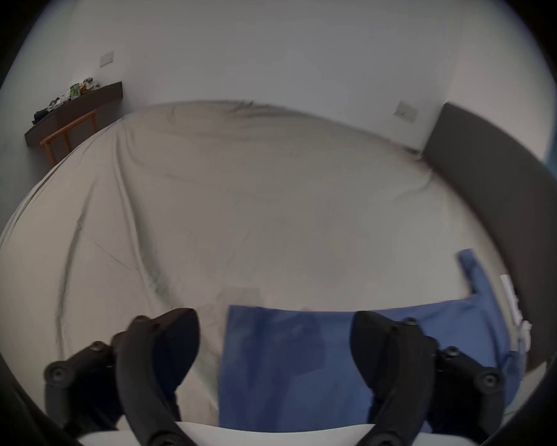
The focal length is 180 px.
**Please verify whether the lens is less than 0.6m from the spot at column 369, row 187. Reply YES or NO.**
YES

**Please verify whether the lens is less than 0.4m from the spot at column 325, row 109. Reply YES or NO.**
NO

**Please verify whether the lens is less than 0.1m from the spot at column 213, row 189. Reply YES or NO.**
NO

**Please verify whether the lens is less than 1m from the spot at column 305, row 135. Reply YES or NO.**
YES

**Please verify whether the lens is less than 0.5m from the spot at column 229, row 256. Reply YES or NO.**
YES

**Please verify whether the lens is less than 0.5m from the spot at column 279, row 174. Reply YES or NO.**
YES

